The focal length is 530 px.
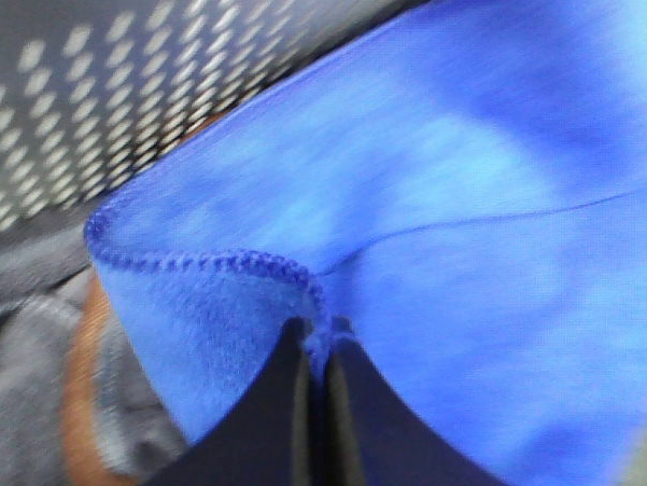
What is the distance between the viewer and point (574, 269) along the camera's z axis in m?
0.19

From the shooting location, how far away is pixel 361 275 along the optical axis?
0.18 meters

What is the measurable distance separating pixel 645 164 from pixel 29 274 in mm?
208

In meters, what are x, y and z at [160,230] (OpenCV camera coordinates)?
(-0.056, -0.004, 0.182)

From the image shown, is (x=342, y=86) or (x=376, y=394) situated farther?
(x=342, y=86)

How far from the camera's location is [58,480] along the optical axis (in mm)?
169

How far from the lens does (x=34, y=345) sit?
169 mm

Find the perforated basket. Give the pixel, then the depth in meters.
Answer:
(102, 80), 0.138 meters

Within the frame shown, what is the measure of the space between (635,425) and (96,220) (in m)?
0.21

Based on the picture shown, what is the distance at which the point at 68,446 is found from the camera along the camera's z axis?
0.17 metres

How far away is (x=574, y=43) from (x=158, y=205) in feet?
0.47

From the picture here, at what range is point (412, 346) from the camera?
181 millimetres

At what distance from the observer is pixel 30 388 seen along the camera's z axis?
6.55 inches

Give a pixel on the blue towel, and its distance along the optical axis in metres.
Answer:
(458,252), 0.187 metres

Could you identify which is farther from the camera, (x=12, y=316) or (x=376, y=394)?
(x=12, y=316)

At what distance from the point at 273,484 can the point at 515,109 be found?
0.525ft

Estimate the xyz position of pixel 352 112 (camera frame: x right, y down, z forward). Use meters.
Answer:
(0.011, -0.047, 0.190)

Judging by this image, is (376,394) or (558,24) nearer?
(376,394)

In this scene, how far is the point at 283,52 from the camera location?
182 millimetres
